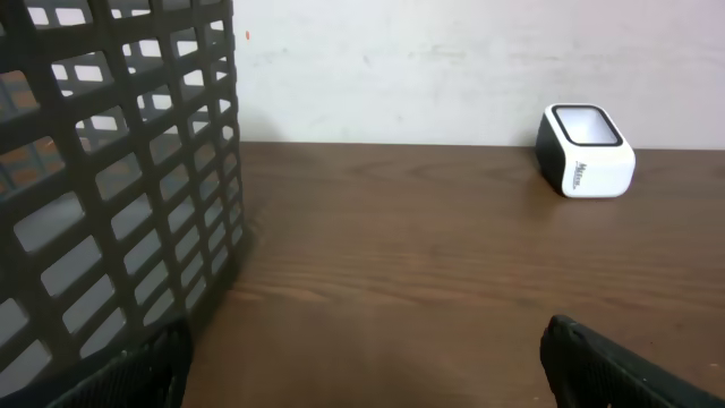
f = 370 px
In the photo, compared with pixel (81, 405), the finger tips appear higher.
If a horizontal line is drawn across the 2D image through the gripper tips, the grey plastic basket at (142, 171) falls above it.
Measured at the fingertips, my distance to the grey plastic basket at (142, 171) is 15 centimetres.
